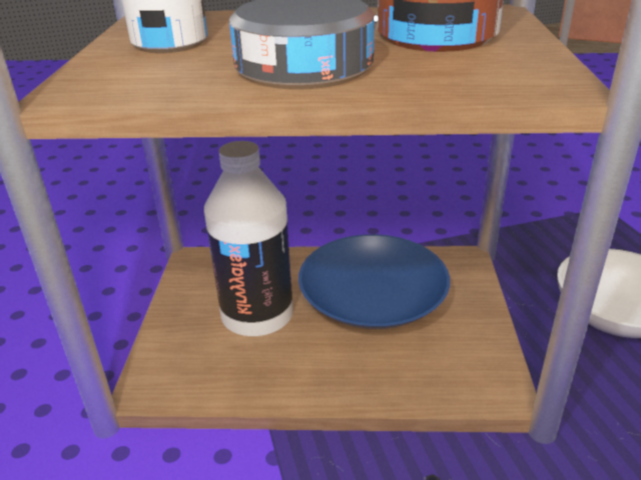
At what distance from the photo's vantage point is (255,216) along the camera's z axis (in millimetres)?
463

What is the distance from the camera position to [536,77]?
0.349 m

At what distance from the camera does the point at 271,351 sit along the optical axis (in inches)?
19.96

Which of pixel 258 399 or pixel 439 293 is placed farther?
pixel 439 293

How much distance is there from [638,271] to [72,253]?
57.5 cm

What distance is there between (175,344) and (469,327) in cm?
25.1

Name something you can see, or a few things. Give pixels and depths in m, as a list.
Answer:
- bowl (374,281): 0.575 m
- can (302,42): 0.325 m
- bottle (248,244): 0.471 m

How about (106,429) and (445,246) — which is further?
(445,246)

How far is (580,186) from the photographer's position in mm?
752

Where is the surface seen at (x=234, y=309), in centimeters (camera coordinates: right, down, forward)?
(-7.2, 5.8, 51.1)

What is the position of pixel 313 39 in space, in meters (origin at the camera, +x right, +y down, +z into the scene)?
(-0.003, -0.107, 0.325)

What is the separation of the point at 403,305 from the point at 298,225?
19.5 cm

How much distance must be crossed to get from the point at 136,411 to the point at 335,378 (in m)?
0.152

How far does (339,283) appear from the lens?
0.574 m

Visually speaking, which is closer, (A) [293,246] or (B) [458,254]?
(B) [458,254]

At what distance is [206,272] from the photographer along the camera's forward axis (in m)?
0.602

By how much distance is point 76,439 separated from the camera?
455 millimetres

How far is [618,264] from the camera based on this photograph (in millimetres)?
580
